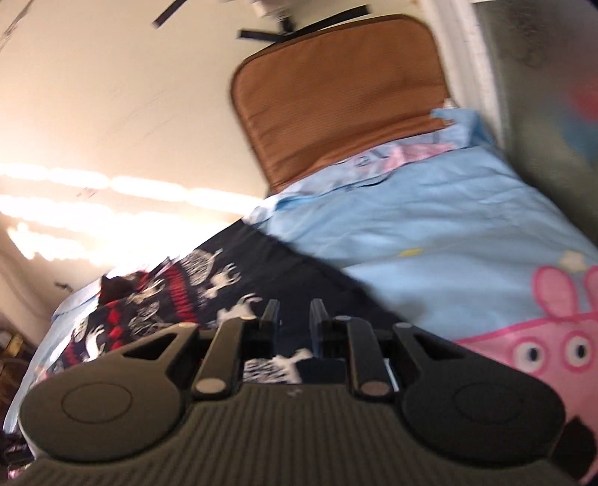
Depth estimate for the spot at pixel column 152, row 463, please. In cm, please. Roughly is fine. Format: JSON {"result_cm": 3}
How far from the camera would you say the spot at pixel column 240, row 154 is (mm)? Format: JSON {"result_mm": 471}
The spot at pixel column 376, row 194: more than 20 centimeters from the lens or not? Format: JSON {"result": true}
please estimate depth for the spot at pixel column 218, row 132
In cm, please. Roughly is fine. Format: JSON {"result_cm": 45}
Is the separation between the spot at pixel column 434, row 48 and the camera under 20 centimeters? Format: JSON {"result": false}
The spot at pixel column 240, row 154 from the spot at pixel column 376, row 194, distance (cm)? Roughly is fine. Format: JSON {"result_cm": 27}
